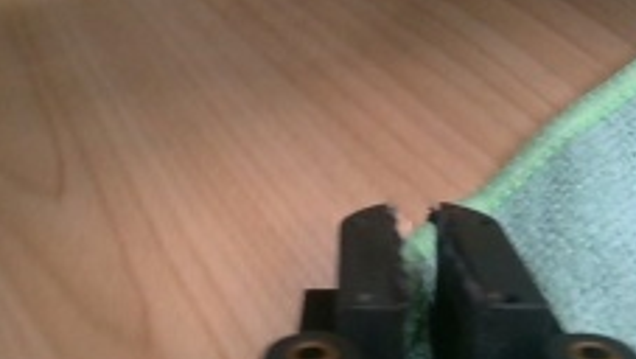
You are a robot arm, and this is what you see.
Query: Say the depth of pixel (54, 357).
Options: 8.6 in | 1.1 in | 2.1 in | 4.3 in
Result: 4.3 in
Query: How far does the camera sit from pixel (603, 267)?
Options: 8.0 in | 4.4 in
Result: 4.4 in
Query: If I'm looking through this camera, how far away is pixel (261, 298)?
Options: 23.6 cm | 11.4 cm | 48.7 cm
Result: 11.4 cm
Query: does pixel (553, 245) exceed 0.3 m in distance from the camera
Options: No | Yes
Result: No
